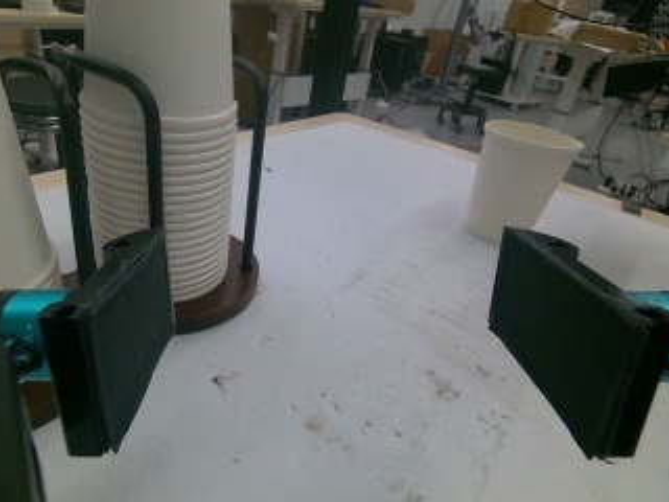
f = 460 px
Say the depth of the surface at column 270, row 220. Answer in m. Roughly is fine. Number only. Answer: 0.37
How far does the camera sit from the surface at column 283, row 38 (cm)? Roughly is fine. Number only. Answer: 215
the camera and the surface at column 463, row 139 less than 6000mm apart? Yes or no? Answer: Yes
